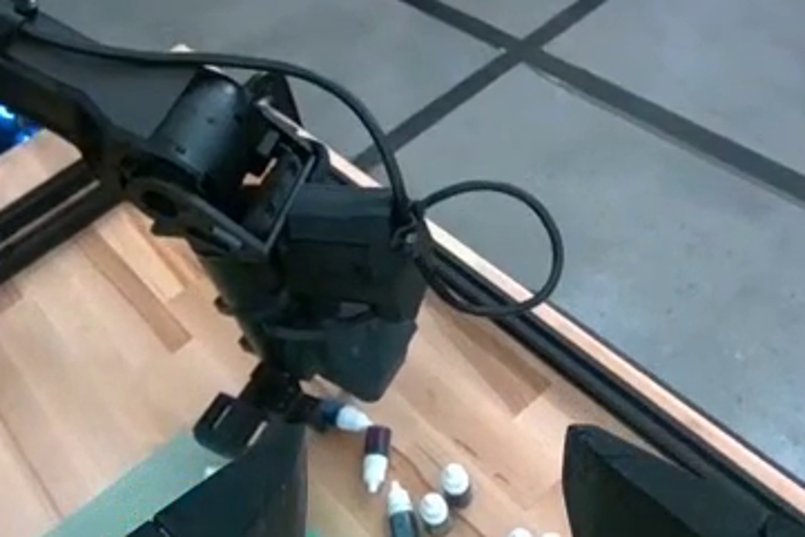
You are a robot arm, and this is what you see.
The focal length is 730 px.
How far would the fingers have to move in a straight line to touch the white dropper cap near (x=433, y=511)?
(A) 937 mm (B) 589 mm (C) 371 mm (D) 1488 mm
C
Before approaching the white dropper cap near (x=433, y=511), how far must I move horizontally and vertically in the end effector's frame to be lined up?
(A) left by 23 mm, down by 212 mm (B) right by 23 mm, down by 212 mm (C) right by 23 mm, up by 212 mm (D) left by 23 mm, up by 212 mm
B
